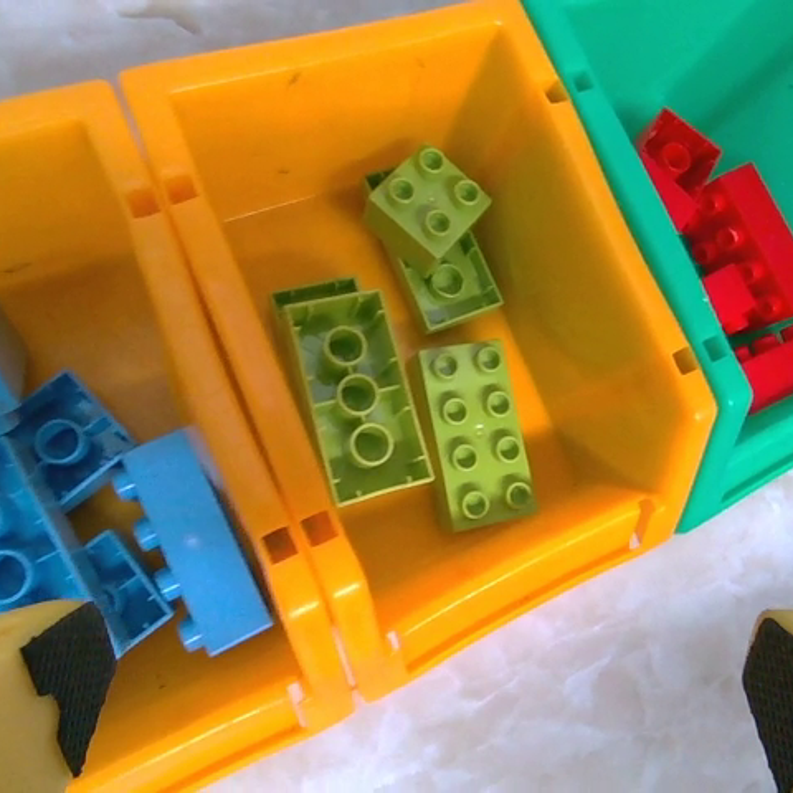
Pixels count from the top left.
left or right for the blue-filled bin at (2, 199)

left

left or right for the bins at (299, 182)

left

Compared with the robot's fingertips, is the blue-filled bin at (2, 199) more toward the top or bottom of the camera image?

top

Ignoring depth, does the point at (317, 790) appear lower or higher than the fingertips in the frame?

lower

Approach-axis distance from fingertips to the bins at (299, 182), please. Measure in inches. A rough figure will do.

7

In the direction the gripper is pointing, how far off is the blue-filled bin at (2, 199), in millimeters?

107

